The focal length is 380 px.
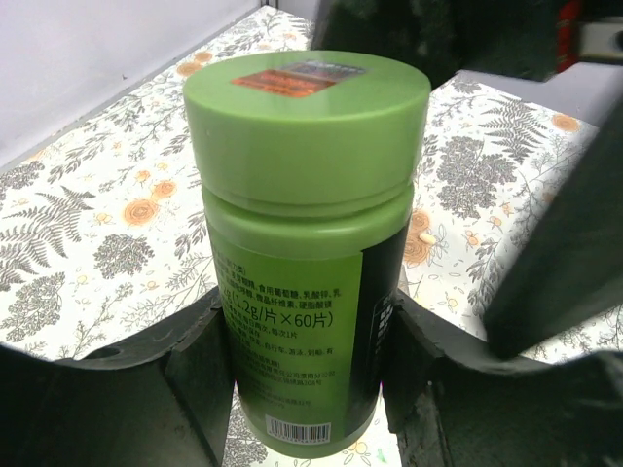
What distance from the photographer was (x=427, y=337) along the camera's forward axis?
0.286ft

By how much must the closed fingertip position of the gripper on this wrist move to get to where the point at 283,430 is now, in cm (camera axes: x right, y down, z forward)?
(-0.6, 3.6, -4.1)

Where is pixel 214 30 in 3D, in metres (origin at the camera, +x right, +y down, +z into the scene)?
(-0.180, -0.377, 0.688)

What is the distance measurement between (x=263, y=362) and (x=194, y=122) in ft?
0.195

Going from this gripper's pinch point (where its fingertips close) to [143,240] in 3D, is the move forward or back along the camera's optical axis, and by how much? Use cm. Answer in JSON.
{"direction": "forward", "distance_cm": 27.1}

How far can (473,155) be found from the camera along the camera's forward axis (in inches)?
20.75

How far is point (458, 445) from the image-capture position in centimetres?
6.7

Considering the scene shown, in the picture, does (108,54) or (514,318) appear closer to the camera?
(514,318)

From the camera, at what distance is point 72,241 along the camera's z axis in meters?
0.414

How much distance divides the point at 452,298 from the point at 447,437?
1.160ft

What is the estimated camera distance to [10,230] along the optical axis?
41.9cm

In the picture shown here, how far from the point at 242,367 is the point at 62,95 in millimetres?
573

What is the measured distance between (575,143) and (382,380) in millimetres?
592

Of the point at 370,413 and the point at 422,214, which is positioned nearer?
the point at 370,413

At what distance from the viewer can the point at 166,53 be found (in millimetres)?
629

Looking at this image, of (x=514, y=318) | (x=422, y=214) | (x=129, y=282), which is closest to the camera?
(x=514, y=318)

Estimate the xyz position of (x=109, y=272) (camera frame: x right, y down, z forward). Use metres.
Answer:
(-0.213, 0.038, 0.395)

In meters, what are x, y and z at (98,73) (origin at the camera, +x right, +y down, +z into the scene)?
(-0.312, -0.238, 0.547)

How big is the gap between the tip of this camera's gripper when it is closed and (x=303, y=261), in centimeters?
7.7

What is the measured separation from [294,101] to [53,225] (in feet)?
1.520

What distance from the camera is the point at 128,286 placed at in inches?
15.25

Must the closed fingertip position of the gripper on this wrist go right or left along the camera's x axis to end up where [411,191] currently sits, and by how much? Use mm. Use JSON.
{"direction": "right", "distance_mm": 23}

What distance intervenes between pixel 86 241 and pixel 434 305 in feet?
1.256

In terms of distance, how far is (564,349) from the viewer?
373 mm

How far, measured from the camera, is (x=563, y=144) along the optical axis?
21.67 inches

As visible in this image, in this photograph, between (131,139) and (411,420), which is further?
(131,139)

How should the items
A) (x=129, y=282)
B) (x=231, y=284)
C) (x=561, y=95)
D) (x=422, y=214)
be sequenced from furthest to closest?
(x=561, y=95)
(x=422, y=214)
(x=129, y=282)
(x=231, y=284)
